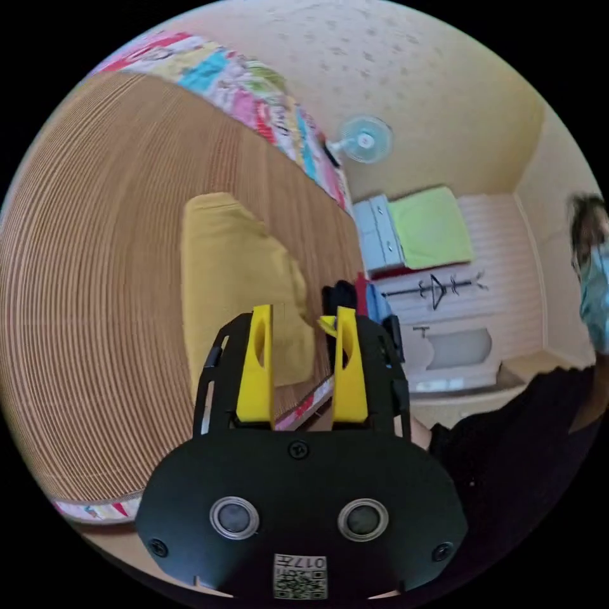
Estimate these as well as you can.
Operator: How far is the point at (420, 335) beyond the point at (249, 227) as seen from the camera? Report lengths in m.
Robot: Roughly 1.77m.
Operator: quick check: the point at (394, 180) or the point at (297, 346) closer to cam?
Robot: The point at (297, 346).
Operator: Find the distance between the point at (254, 257) and the camera. Report lengths in m.
Robot: Roughly 0.42m.
Operator: Along the viewing direction, how far away is the point at (403, 290)? Report lengths in m.
Robot: Roughly 2.25m.
Operator: What's the depth of the point at (411, 302) in this frame? Report lengths in m.
Robot: Roughly 2.23m.
